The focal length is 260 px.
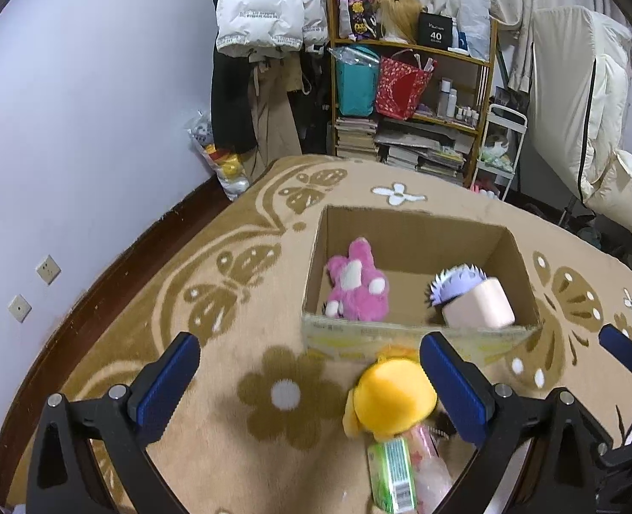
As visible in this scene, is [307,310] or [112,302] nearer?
[307,310]

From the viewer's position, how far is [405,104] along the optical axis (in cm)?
90.7

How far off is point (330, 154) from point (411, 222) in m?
1.07

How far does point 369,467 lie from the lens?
19.2 centimetres

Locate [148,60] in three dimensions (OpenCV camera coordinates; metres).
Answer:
(-0.676, -0.803, 0.684)

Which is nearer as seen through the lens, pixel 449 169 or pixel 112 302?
pixel 112 302

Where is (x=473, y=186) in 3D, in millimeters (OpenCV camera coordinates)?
(803, -357, 1143)

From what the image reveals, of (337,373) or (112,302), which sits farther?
(112,302)

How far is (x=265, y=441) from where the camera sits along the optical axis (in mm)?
222

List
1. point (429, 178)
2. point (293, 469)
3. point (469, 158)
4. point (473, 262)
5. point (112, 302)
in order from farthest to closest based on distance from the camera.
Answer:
point (469, 158), point (112, 302), point (429, 178), point (473, 262), point (293, 469)

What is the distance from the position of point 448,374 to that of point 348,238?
10.26 inches

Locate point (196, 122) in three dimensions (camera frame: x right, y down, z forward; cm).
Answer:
(-54.4, -61.9, 100.8)

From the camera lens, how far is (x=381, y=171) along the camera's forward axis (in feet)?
1.95

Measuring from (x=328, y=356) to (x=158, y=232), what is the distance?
3.727 ft

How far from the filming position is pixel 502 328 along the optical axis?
19.1 cm

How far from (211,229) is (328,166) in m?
0.33

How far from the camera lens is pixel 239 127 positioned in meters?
1.02

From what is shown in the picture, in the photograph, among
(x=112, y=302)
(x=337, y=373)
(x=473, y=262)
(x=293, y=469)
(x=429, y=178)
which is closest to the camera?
(x=293, y=469)

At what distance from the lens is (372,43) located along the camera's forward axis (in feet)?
2.67

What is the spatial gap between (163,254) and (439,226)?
3.953 ft

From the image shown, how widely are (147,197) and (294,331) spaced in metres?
1.05

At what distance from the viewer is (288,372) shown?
28.1cm

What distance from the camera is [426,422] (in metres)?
0.23
